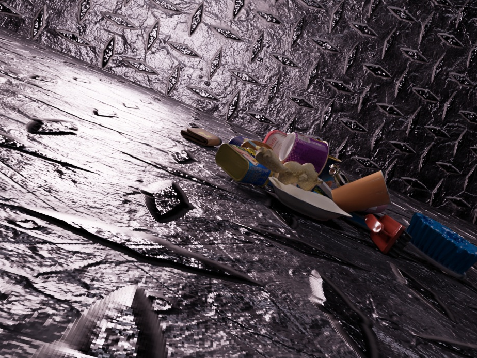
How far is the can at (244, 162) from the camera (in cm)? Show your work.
Edge pixels: (215, 157), (272, 173)
Real size parallel to the image plane ≈ 12.7 cm
Size in pixels = √((272 − 215)² + (173 − 157)²) = 59 px
Focal length ≈ 470 px
Distance = focal length × real size / size in pixels = 470 × 12.7 / 59 = 101.2 cm
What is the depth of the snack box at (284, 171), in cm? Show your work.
Edge pixels: (254, 157), (322, 181)
Real size parallel to the image plane ≈ 17.1 cm
Size in pixels = √((322 − 254)² + (181 − 157)²) = 72 px
Distance = focal length × real size / size in pixels = 470 × 17.1 / 72 = 111.6 cm
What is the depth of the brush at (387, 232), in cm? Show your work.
Edge pixels: (365, 215), (405, 246)
Real size parallel to the image plane ≈ 10.1 cm
Size in pixels = √((405 − 365)² + (246 − 215)²) = 51 px
Distance = focal length × real size / size in pixels = 470 × 10.1 / 51 = 93.1 cm
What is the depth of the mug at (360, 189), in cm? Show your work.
Edge pixels: (333, 200), (385, 180)
Real size parallel to the image plane ≈ 12.7 cm
Size in pixels = √((385 − 333)² + (200 − 180)²) = 56 px
Distance = focal length × real size / size in pixels = 470 × 12.7 / 56 = 106.6 cm
